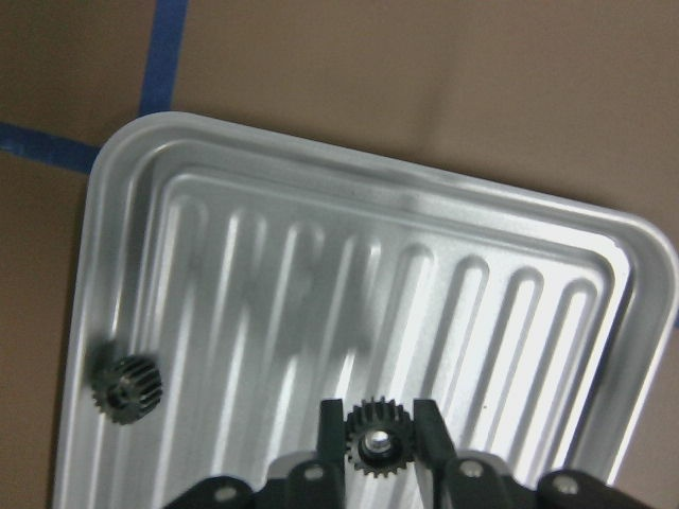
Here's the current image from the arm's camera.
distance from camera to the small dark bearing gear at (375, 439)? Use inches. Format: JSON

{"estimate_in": 5.5}

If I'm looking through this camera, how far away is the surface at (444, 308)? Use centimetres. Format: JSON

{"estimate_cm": 17.9}

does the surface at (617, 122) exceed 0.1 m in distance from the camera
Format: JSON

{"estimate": true}

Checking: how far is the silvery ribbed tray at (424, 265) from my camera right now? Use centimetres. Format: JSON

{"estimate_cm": 17.6}

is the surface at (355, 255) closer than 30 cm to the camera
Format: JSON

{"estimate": true}

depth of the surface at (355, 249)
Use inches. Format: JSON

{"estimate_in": 6.9}

